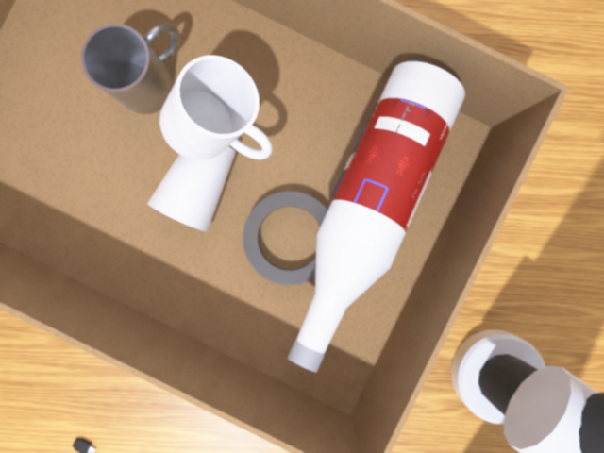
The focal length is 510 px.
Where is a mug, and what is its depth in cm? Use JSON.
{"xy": [213, 109], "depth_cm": 55.4}
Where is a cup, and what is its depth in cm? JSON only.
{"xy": [192, 189], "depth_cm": 54.9}
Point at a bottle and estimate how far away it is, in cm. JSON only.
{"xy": [377, 197], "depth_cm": 45.3}
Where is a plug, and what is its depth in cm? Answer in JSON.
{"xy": [83, 445], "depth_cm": 61.1}
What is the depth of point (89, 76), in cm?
51.7
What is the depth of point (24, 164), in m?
0.617
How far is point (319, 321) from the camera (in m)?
0.458
